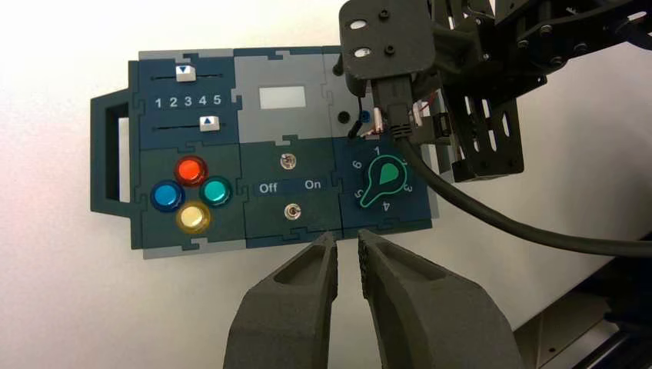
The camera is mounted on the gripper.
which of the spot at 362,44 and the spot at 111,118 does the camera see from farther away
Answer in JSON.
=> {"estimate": "spot at 111,118"}
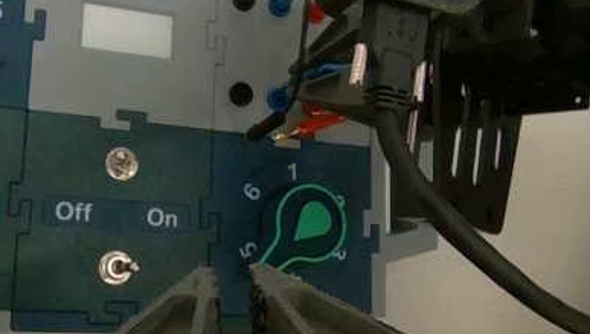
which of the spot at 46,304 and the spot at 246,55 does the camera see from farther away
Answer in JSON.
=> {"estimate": "spot at 246,55"}
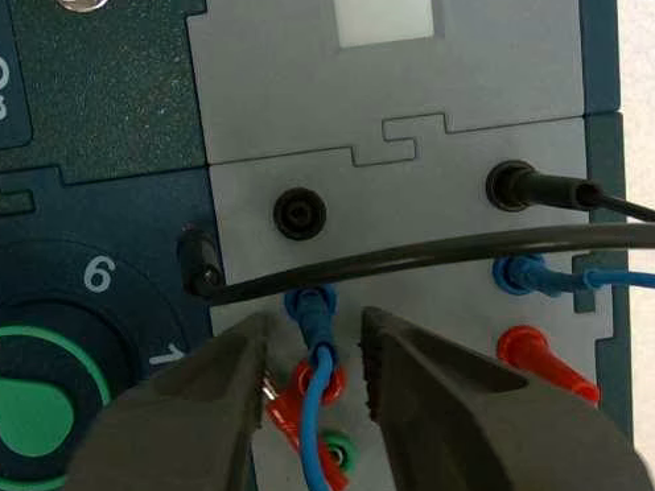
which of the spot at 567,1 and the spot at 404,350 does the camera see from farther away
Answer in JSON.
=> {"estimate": "spot at 567,1"}
